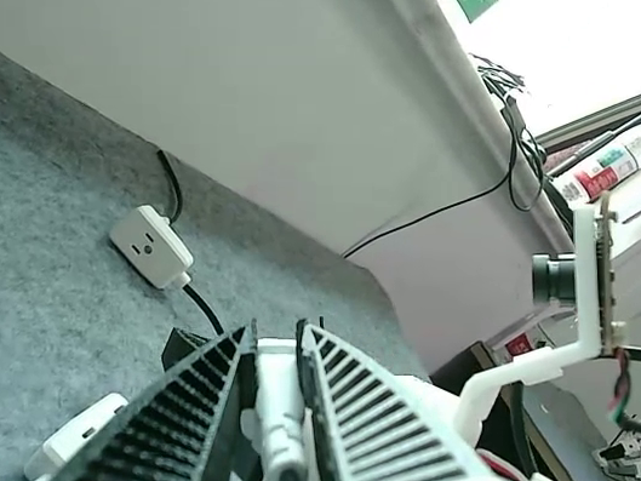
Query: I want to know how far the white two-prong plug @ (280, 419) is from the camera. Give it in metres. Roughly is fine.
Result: The camera is 0.11 metres from the white two-prong plug @ (280, 419).
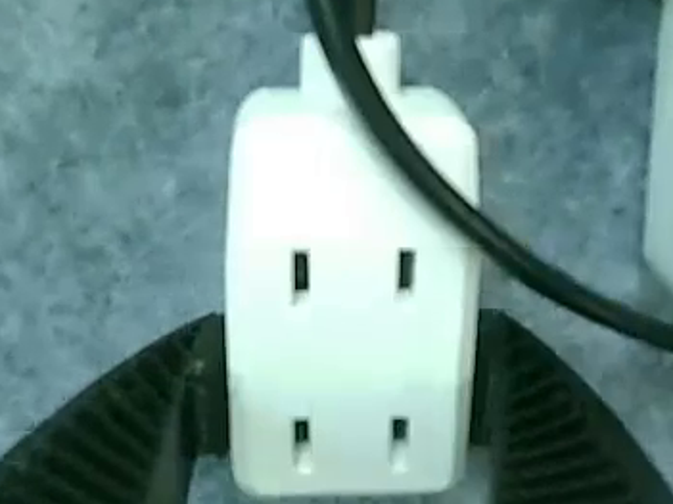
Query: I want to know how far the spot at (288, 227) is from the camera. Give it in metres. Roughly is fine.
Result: The camera is 0.11 metres from the spot at (288, 227).
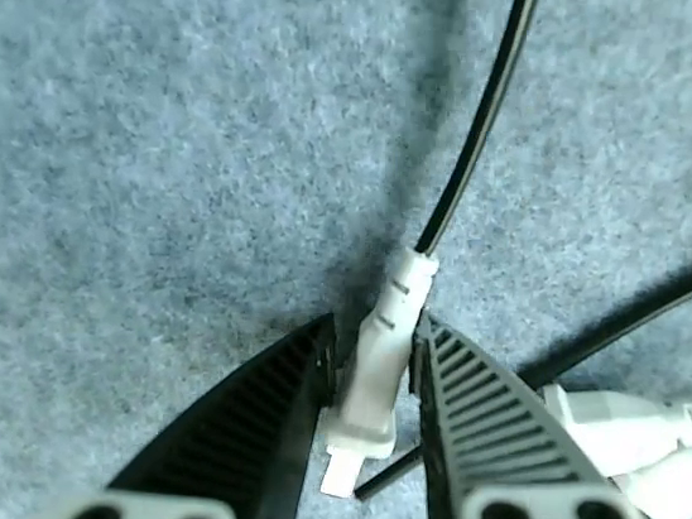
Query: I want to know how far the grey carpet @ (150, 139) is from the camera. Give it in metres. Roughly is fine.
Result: The camera is 0.11 metres from the grey carpet @ (150, 139).
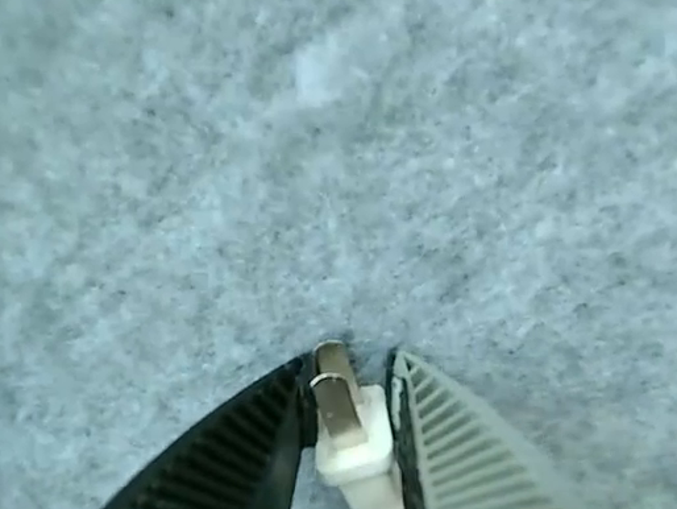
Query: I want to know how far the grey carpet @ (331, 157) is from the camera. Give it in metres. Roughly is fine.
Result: The camera is 0.10 metres from the grey carpet @ (331, 157).
